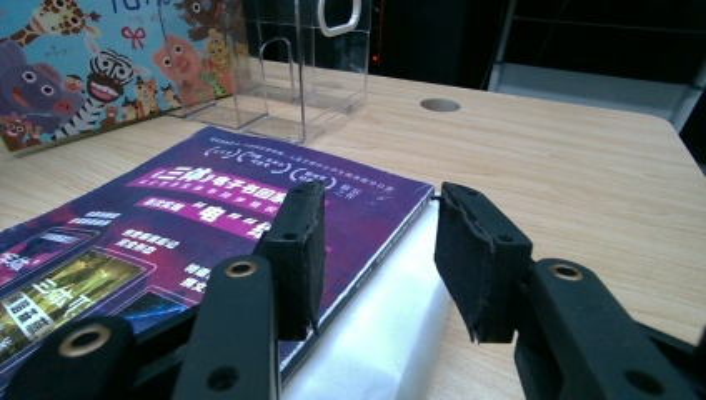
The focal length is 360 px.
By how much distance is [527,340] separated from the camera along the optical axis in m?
0.07

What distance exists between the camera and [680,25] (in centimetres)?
138.0

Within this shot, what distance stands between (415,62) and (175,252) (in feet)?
6.16

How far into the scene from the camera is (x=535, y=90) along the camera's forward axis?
5.605 ft

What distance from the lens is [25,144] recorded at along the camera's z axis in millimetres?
338

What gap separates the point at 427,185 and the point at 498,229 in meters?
0.12

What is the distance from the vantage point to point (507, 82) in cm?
175.3

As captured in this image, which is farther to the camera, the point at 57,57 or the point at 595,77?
the point at 595,77

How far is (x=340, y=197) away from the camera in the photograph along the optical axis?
193 mm

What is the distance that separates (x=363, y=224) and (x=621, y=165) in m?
0.29

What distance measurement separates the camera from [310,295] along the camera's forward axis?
7.9 centimetres

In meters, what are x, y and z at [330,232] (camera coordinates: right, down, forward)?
(-0.010, 0.015, 0.170)

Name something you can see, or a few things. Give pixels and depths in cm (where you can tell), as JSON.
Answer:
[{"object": "purple magazine", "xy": [207, 225], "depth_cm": 17.5}, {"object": "holder", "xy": [307, 75]}, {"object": "animal cover", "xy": [102, 57], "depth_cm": 36.3}]

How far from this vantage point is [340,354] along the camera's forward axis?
5.03 inches

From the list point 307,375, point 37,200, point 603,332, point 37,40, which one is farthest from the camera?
point 37,40

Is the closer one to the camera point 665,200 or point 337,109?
point 665,200

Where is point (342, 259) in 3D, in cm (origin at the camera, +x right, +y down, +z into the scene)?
(-0.4, 2.5, 15.5)

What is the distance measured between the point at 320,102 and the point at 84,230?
318mm
